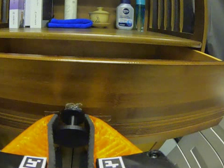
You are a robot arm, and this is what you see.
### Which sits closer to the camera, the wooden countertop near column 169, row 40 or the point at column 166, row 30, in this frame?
the wooden countertop near column 169, row 40

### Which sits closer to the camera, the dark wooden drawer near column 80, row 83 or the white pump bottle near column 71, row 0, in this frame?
the dark wooden drawer

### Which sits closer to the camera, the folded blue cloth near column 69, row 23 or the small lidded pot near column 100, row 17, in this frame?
the folded blue cloth

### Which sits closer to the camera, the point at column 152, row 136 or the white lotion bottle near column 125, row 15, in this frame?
the point at column 152, row 136

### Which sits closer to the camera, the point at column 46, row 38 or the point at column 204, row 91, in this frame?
the point at column 204, row 91

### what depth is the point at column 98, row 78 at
15.7 cm

